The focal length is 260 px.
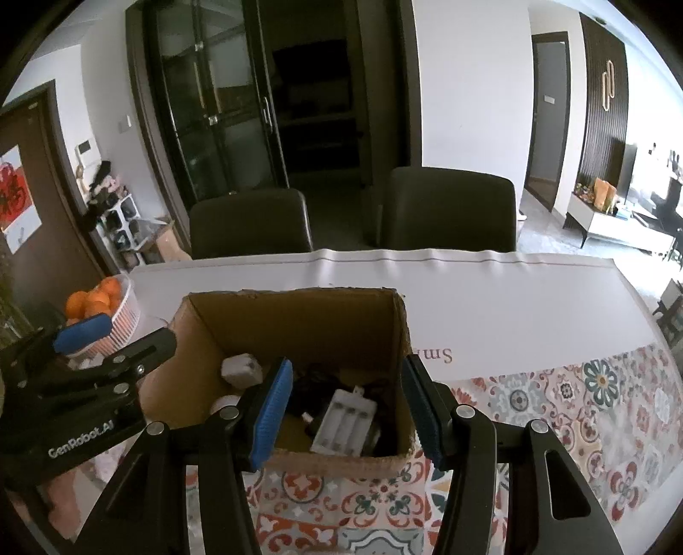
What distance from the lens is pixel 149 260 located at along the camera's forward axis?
1.45 metres

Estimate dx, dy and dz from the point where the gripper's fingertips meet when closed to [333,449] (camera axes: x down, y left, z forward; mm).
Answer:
(117, 13, 100)

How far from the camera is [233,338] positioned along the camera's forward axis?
0.986 feet

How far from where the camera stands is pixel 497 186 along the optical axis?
0.57 meters

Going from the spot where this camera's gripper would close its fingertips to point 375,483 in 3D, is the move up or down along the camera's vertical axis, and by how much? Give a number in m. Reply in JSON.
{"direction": "down", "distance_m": 0.169}

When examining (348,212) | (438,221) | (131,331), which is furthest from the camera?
(348,212)

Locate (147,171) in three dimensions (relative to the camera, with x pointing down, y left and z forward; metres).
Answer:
(-0.782, 1.265, 1.183)

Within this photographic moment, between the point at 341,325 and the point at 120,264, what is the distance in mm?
2060

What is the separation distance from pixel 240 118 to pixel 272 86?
0.24 m

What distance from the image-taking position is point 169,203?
1353 millimetres

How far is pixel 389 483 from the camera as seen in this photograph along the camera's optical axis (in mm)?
229

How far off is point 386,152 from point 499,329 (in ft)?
4.18

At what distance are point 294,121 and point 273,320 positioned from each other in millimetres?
1364

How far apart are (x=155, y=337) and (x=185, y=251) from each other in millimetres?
1857

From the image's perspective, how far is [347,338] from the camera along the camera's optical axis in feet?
0.91

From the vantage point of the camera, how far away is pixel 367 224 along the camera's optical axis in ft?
5.45

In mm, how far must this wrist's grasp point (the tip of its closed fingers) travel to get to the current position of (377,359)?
180

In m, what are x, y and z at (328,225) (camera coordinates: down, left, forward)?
(-0.517, 0.129, 1.932)

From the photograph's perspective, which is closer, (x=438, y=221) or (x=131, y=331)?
(x=131, y=331)

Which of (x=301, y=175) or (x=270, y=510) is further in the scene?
(x=301, y=175)

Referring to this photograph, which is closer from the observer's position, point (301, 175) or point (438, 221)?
point (438, 221)

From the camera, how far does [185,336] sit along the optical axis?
0.24 metres

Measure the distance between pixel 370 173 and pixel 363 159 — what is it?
0.316ft

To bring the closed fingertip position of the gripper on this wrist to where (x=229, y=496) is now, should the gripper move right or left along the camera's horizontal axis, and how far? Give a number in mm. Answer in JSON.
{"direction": "left", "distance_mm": 29}

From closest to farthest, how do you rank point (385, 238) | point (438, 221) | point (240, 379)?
point (240, 379) → point (438, 221) → point (385, 238)

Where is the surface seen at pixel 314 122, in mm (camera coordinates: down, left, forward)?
(-939, 171, 1213)

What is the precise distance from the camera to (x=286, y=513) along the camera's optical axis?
0.21 metres
